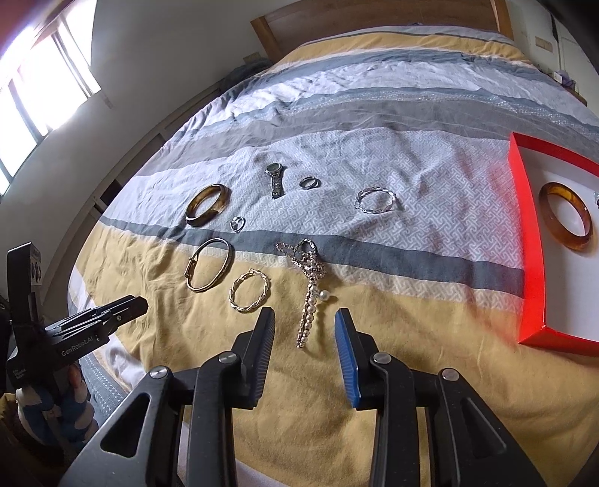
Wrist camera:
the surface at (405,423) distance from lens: 1.7 inches.
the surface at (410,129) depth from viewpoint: 9.7 inches.
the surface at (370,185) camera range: 8.6 inches.
